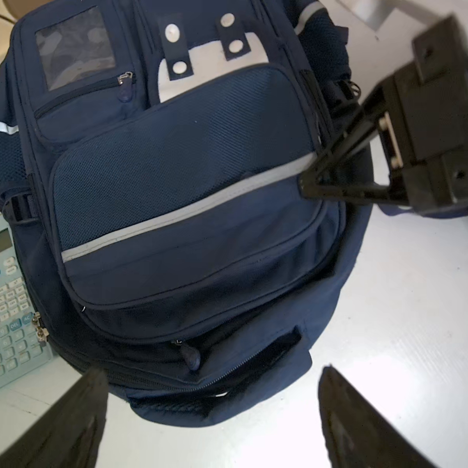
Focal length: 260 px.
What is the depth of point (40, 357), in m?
0.26
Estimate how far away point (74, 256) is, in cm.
20.7
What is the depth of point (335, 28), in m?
0.25
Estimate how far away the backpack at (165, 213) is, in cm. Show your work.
Real size ≈ 32.4 cm
Edges: (2, 213), (369, 213)
Apparent size = 369 − 2 = 367 px
Depth = focal length × real size ÷ apparent size = 260 × 32.4 ÷ 367 = 23.0 cm
